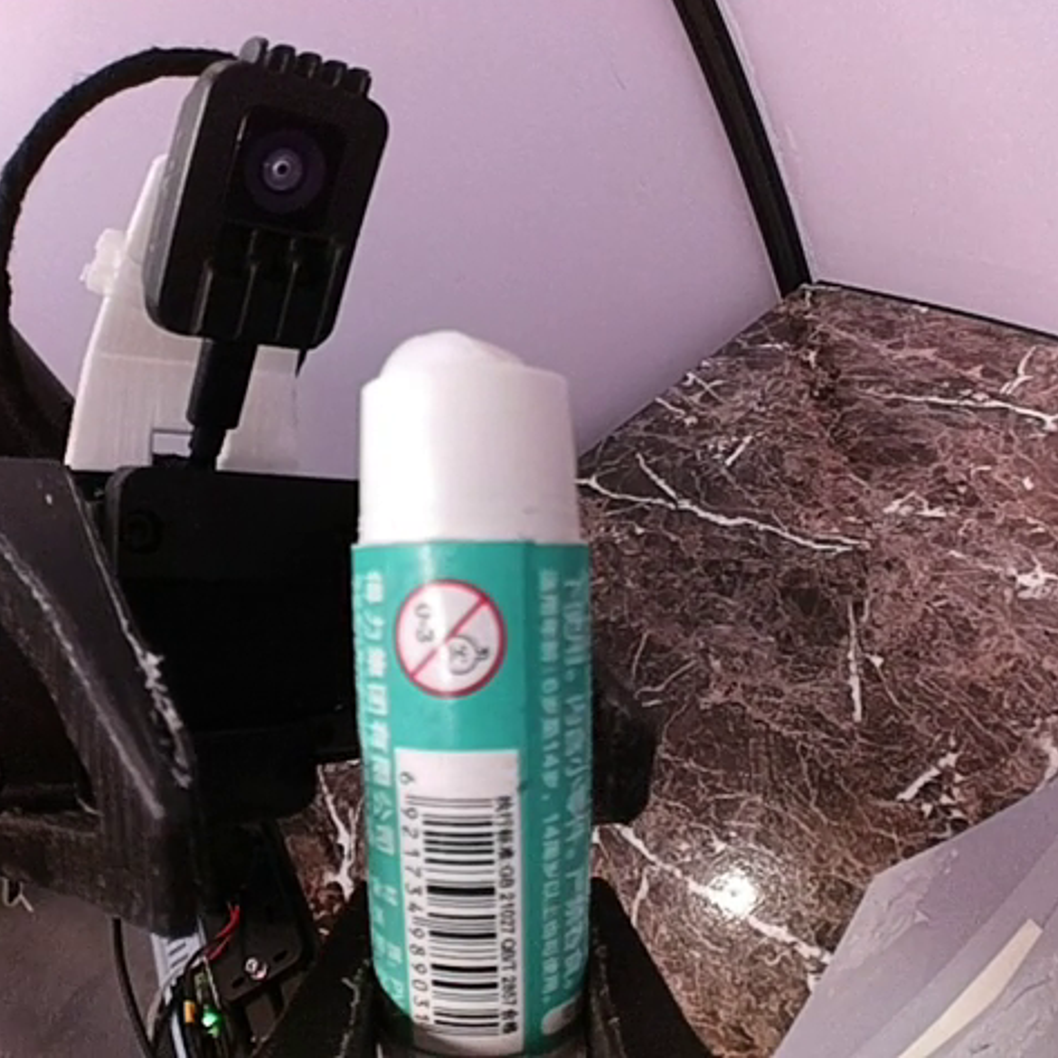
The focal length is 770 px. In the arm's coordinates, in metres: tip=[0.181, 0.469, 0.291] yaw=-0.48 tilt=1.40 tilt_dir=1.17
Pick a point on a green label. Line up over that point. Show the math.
Green label: at (470, 631)
Where the gripper would land: below the picture
Error right in the picture ≈ 0.021 m
Error up in the picture ≈ 0.004 m
Picture right, in the arm's axes = (cos(yaw), sin(yaw)) = (cos(-0.48), sin(-0.48)) = (0.887, -0.462)
Picture up, in the arm's axes = (-sin(yaw), cos(yaw)) = (0.462, 0.887)
Move = error right * picture right + error up * picture up = 0.021 * (0.887, -0.462) + 0.004 * (0.462, 0.887) = (0.020, -0.006) m
Goal = tip + move = (0.181, 0.469) + (0.020, -0.006) = (0.201, 0.463) m
Length of the move = sqrt(0.020^2 + (-0.006)^2) = 0.021 m
Already lined up (within 0.02 m)? 0.021 >= 0.02, so no
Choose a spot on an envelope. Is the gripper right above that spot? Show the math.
Envelope: at (1052, 933)
Where the gripper would land: below the picture
Error right in the picture ≈ 0.149 m
Error up in the picture ≈ 0.040 m
Picture right, in the arm's axes = (cos(yaw), sin(yaw)) = (cos(-0.48), sin(-0.48)) = (0.887, -0.462)
Picture up, in the arm's axes = (-sin(yaw), cos(yaw)) = (0.462, 0.887)
Move = error right * picture right + error up * picture up = 0.149 * (0.887, -0.462) + 0.040 * (0.462, 0.887) = (0.151, -0.033) m
Goal = tip + move = (0.181, 0.469) + (0.151, -0.033) = (0.332, 0.436) m
Length of the move = sqrt(0.151^2 + (-0.033)^2) = 0.155 m
Lined up (within 0.02 m)? 0.155 >= 0.02, so no
